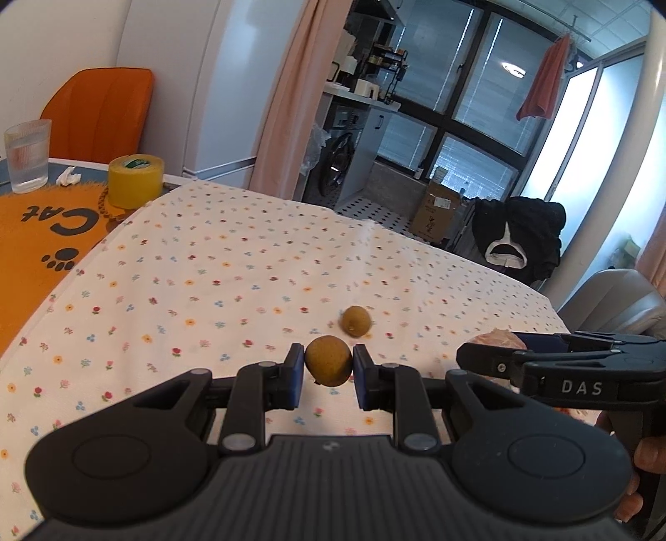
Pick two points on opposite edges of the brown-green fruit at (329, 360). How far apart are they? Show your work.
Physical size ≈ 2.1 cm
Endpoints: (310, 373), (348, 348)
Size in pixels = √((348 − 310)² + (373 − 348)²) = 45 px
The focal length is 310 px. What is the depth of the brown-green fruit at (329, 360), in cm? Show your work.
Depth = focal length × physical size ÷ size in pixels = 310 × 2.1 ÷ 45 = 14.5 cm
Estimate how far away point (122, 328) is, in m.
0.190
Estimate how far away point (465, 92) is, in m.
2.125
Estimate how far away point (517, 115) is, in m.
1.724
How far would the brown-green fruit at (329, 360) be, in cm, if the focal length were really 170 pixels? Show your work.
Depth = focal length × physical size ÷ size in pixels = 170 × 2.1 ÷ 45 = 7.9 cm
